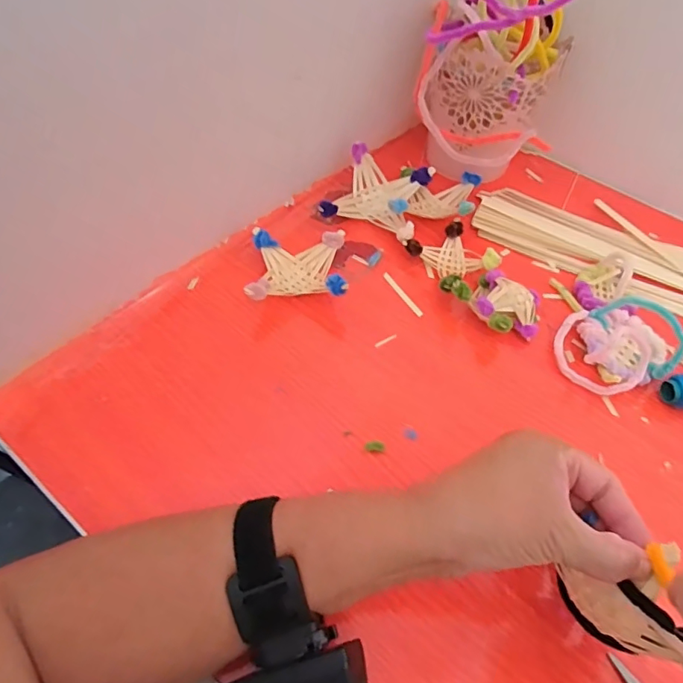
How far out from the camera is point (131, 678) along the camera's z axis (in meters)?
0.238

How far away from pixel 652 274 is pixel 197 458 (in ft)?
1.454

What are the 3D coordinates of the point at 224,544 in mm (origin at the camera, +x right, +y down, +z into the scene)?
(-59, 103, 253)

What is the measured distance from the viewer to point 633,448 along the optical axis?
0.385m

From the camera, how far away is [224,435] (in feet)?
1.240

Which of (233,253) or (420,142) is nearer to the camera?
(233,253)

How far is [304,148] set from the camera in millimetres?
493

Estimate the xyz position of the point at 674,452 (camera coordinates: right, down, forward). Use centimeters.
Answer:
(25.3, 8.4, 37.9)

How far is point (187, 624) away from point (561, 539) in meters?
0.183

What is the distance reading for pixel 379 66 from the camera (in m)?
0.502

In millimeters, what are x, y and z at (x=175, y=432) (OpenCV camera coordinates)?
(-125, 68, 374)

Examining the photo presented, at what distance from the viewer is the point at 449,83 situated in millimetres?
475

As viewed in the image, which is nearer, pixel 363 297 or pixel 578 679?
pixel 578 679

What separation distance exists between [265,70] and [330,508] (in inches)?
14.13

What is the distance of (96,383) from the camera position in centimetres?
40.1

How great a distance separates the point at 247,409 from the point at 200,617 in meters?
0.173

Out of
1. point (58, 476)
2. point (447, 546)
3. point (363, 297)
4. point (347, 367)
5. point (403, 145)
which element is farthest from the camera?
point (403, 145)

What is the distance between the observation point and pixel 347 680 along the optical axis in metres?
0.249

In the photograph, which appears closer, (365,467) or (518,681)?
(518,681)

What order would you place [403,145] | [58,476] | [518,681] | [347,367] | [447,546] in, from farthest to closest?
1. [403,145]
2. [347,367]
3. [58,476]
4. [518,681]
5. [447,546]

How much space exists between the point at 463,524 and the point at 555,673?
13.8cm

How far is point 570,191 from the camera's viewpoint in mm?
558

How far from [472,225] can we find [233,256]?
0.241 metres
